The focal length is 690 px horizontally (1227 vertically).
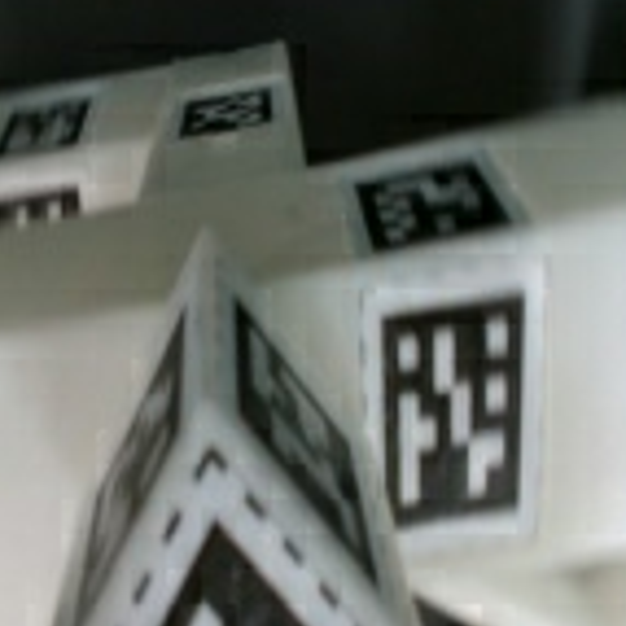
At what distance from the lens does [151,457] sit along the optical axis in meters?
0.07

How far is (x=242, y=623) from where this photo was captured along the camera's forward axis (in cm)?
6.7

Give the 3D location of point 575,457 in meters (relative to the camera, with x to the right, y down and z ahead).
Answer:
(0.039, 0.012, 0.104)

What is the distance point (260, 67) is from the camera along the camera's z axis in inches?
6.75

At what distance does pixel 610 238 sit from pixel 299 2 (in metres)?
0.10

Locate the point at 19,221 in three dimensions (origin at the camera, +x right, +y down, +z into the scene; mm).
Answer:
(-68, -12, 158)

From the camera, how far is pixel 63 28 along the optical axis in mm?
179

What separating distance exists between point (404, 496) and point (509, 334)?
0.02 metres

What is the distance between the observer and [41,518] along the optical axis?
96 millimetres

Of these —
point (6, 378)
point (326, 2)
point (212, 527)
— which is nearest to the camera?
point (212, 527)

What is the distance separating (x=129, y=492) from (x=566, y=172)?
0.07 metres

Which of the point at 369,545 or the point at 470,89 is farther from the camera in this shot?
the point at 470,89

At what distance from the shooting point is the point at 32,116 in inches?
6.69

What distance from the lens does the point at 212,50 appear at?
0.18 m

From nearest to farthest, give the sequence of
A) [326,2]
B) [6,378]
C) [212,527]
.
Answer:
1. [212,527]
2. [6,378]
3. [326,2]

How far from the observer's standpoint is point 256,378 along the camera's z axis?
7.6 cm

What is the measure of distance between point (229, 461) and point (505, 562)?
6.0 cm

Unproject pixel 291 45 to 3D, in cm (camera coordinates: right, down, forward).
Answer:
(-0.6, -4.0, 18.5)

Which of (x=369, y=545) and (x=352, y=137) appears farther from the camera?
(x=352, y=137)

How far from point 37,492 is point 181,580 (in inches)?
1.59

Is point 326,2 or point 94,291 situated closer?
point 94,291

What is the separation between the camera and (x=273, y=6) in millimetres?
183
